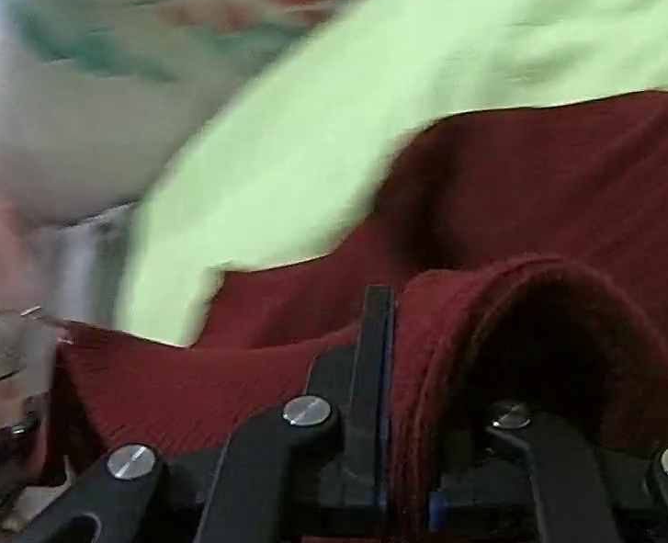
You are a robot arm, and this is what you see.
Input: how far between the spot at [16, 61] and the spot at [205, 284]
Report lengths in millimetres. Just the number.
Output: 356
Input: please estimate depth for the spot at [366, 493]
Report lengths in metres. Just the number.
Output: 0.075
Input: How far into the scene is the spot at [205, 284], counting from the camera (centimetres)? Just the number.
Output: 53.2
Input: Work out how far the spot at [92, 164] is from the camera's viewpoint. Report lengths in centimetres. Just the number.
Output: 71.8
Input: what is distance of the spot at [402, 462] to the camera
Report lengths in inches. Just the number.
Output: 3.2
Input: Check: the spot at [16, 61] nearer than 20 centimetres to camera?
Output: No.
